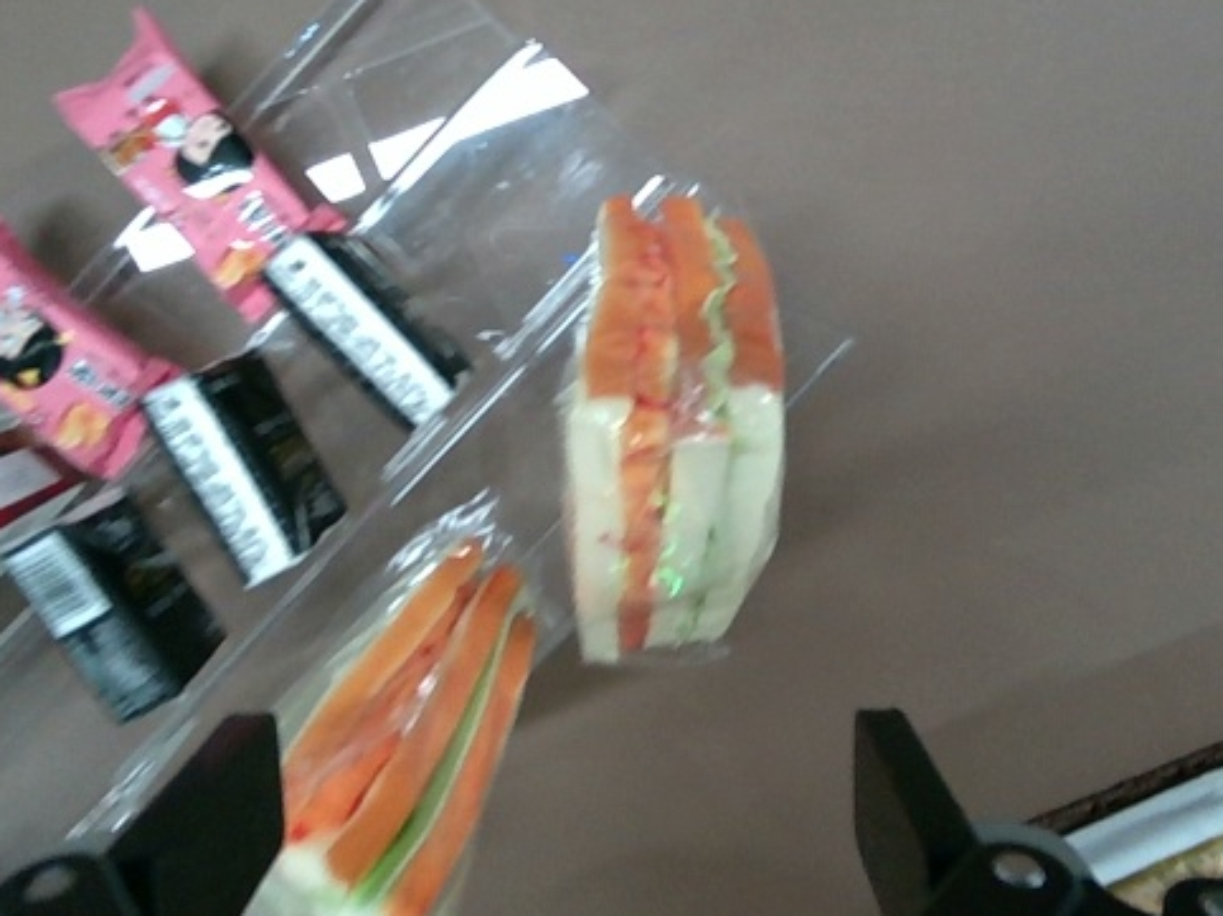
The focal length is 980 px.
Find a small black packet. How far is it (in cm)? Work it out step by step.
Position in the image: (105, 587)
Opposite edges: (58, 523), (181, 688)
Span in the image = √((181 − 58)² + (688 − 523)²) = 206 px
Actual span ≈ 7.0 cm
Distance = focal length × actual span / span in the image = 980 × 7.0 / 206 = 33.3 cm
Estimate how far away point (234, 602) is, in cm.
46.9
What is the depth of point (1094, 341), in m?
0.478
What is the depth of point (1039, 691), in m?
0.499
